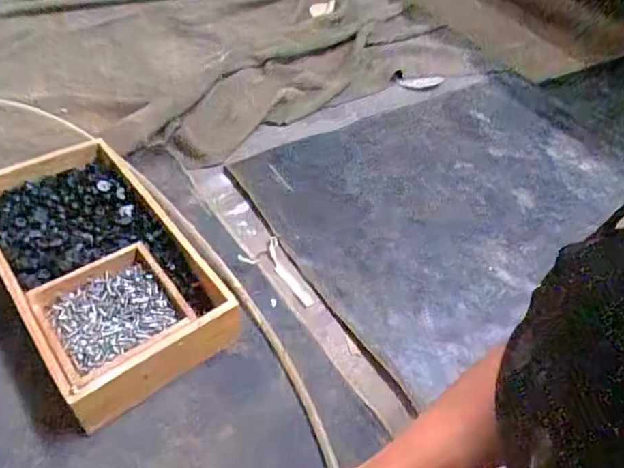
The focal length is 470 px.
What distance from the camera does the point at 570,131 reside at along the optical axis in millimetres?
987

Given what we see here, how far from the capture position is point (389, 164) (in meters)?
0.901

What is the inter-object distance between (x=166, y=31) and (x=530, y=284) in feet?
3.080

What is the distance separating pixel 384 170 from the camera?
0.888 meters

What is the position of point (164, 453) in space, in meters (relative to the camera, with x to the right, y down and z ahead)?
(-0.158, 0.234, 0.499)

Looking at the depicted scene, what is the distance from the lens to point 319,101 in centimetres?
98.2

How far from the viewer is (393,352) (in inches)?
23.85

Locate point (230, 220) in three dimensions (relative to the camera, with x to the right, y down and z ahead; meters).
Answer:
(-0.126, -0.021, 0.725)

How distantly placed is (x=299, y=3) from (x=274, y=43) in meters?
0.403

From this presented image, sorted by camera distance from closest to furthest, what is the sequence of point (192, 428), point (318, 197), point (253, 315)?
point (192, 428)
point (253, 315)
point (318, 197)

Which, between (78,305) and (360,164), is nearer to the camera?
(78,305)

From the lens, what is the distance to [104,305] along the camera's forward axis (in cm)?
54.2

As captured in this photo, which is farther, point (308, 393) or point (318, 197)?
point (318, 197)

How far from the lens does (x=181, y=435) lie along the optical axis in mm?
512

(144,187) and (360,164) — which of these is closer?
(144,187)

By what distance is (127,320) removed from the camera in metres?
0.529

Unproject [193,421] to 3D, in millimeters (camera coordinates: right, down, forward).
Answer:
(-132, 209, 521)

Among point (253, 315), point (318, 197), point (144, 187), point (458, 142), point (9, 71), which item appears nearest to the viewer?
point (253, 315)

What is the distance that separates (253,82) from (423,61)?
0.402m

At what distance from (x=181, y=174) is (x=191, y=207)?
8.1cm

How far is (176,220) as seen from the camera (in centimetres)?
64.0

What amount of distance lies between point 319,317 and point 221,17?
0.962 metres

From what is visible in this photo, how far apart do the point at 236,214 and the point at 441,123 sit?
49.9 cm
